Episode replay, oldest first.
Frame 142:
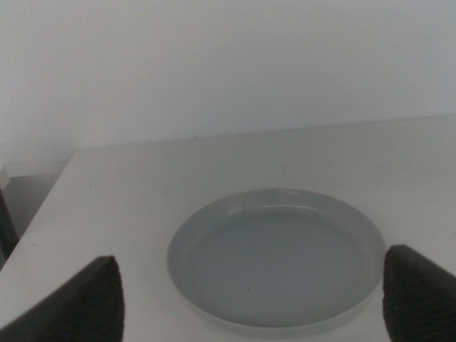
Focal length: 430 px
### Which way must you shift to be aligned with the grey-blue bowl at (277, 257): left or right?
right

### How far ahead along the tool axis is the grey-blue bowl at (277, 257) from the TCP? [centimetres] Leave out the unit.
22.9

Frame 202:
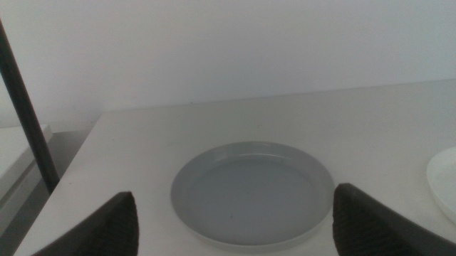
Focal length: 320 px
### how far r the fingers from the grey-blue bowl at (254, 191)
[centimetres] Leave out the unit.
27.3

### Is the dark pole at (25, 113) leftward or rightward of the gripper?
left

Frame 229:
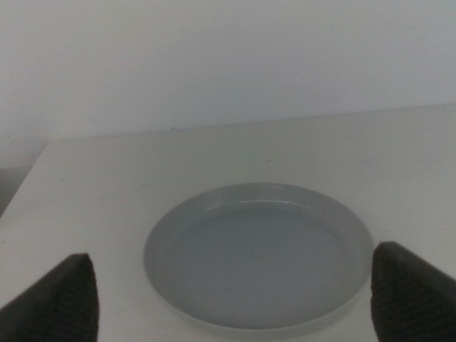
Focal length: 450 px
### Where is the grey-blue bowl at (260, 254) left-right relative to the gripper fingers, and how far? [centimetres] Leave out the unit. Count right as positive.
+2.7

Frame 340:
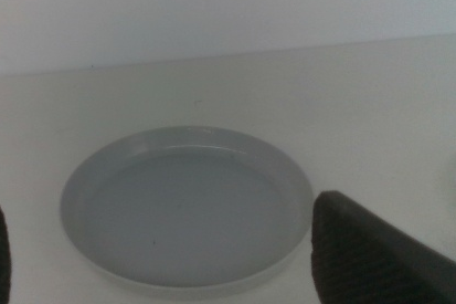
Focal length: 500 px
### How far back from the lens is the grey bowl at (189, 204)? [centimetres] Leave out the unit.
38.6

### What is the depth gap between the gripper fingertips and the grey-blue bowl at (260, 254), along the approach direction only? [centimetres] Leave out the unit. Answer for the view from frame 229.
22.9

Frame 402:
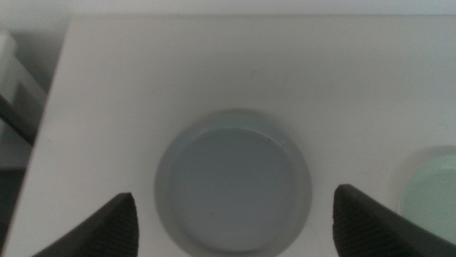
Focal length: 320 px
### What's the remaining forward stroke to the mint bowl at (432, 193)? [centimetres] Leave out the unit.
23.4

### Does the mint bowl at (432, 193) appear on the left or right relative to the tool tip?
right

